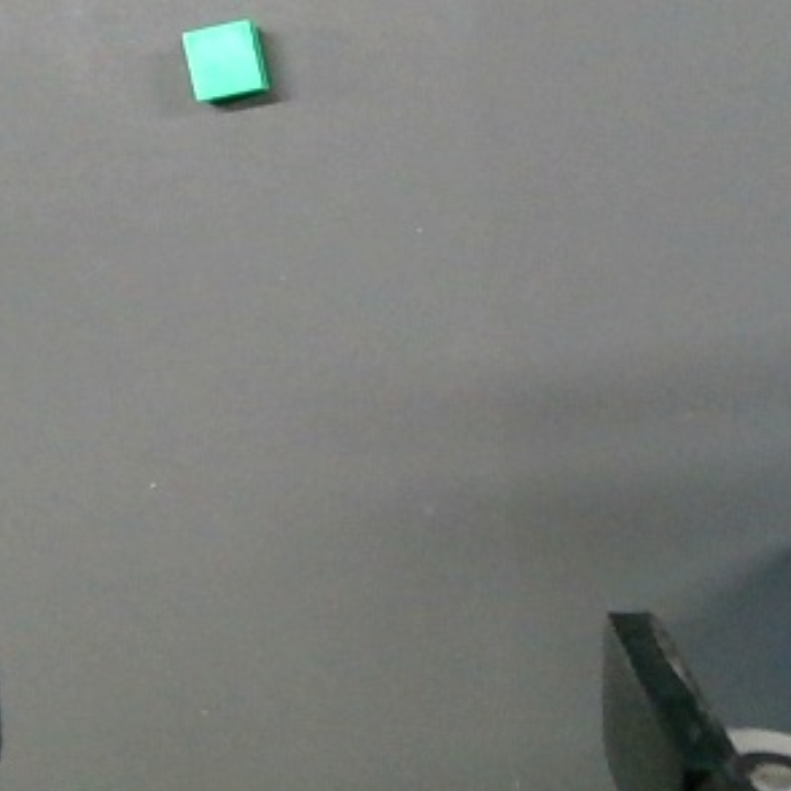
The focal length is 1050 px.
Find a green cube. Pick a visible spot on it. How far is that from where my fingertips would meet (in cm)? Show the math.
Where the fingertips would meet: pixel (303, 685), depth ~ 16.4 cm
Green cube: pixel (227, 52), depth ~ 53.2 cm
Ahead = object depth - fingertip depth = 53.2 - 16.4 = 36.8 cm
Right of the fingertips ~ -6.2 cm
Down from the fingertips ~ -18.4 cm
Distance = sqrt(ahead**2 + right**2 + down**2) = sqrt(36.8**2 + (-6.2)**2 + (-18.4)**2) = 41.6 cm
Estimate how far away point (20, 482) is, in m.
0.60
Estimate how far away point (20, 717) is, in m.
0.62
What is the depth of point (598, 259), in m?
0.58
